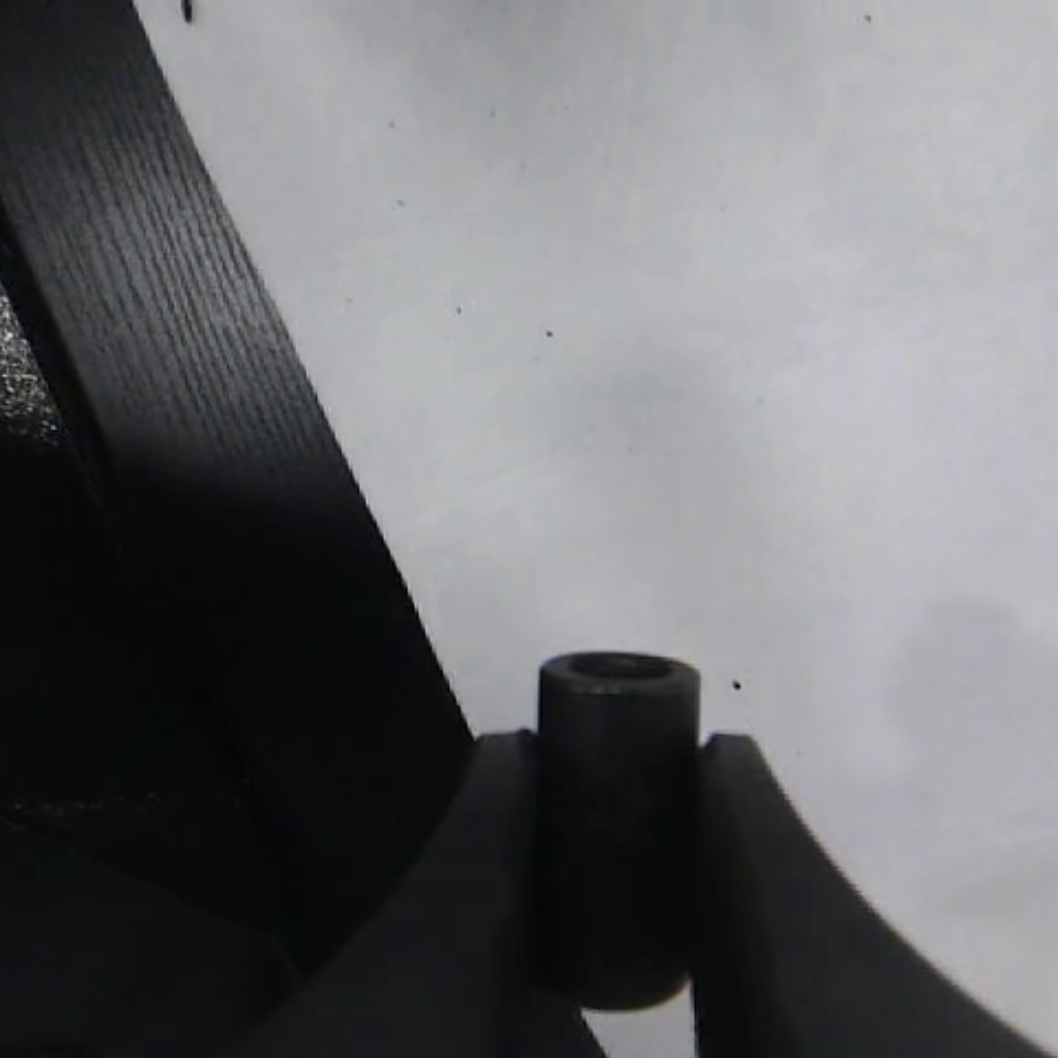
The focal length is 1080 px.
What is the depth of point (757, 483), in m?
0.276
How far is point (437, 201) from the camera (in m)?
0.274
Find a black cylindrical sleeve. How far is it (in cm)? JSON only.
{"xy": [618, 838], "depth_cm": 10.4}
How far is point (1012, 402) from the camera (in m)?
0.269
